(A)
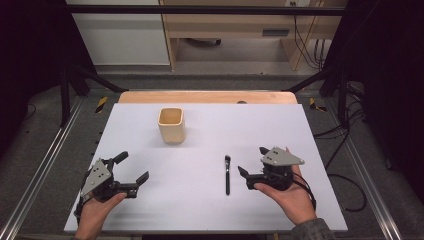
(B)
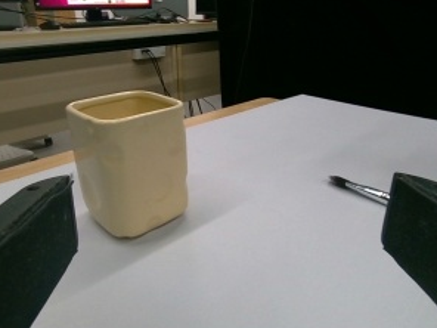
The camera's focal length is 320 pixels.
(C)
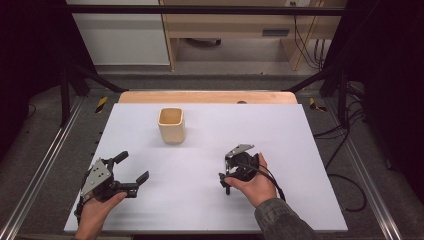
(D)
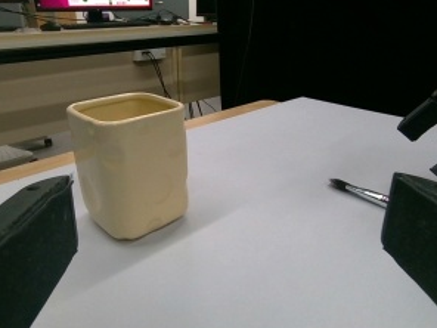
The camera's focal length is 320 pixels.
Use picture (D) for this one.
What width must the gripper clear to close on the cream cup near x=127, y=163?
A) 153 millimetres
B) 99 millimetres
B) 99 millimetres
